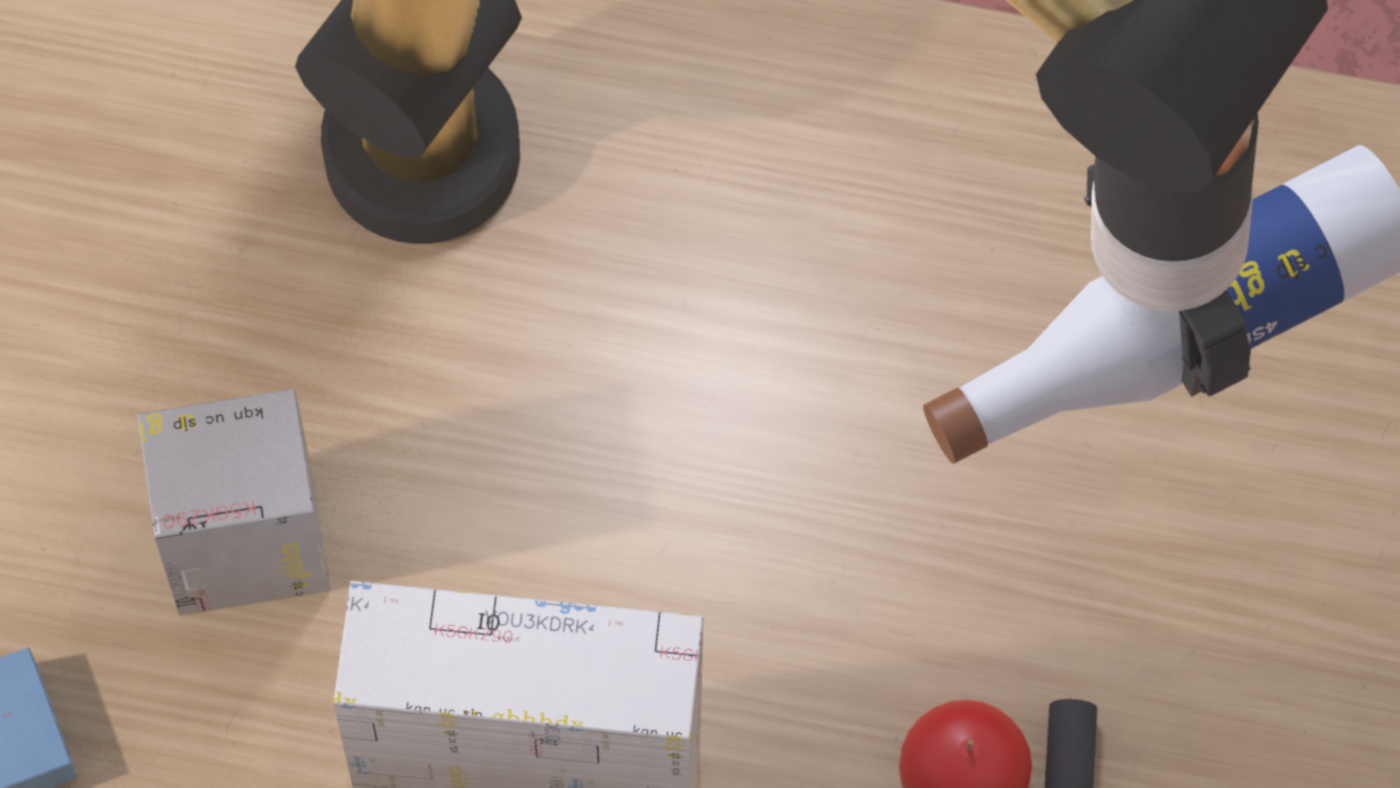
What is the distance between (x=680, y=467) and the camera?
2.362 m

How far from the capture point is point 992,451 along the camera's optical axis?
93.19 inches

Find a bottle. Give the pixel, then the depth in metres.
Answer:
(1140, 347), 1.989 metres

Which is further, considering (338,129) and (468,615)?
(338,129)

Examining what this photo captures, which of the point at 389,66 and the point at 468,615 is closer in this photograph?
the point at 468,615

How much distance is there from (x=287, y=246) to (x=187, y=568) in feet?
0.728

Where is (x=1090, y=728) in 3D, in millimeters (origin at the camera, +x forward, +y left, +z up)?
(2289, -199, -171)

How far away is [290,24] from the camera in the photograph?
2456mm

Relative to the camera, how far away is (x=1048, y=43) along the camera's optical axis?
2455mm

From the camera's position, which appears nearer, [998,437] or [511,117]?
[998,437]

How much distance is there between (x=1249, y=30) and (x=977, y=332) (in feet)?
2.223

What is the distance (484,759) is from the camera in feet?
7.022

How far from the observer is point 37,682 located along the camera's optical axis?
228.8 cm

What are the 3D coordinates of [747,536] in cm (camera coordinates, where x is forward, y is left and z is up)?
(234.8, -2.5, -7.5)

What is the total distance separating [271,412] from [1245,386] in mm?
523

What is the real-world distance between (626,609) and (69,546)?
1.260 ft

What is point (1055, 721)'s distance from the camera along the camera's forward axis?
7.514 feet

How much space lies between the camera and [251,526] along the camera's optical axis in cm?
222.7
